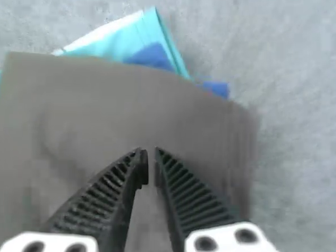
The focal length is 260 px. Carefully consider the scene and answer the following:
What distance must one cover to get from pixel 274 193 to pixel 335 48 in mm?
169

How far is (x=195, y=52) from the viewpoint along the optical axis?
10.10 inches

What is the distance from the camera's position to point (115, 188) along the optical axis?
0.340 ft

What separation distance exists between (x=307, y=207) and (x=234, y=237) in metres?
0.194

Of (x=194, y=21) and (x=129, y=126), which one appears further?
(x=194, y=21)

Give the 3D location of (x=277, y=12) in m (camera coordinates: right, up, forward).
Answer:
(0.117, 0.122, 0.276)

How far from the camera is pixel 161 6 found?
264 millimetres

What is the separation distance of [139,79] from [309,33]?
204 millimetres

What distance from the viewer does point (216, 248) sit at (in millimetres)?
74

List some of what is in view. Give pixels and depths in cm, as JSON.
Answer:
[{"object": "flat dark olive shirt", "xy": [98, 106], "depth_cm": 18.4}]

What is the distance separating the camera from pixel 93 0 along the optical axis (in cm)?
25.8

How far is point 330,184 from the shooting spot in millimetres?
242

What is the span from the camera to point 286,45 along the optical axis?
26.9cm

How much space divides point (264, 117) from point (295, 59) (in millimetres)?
73

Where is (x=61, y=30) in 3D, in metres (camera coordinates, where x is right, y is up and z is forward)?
(-0.103, 0.093, 0.248)

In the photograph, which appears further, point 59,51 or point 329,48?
point 329,48

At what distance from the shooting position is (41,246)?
0.074 meters

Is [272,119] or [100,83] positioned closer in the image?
[100,83]
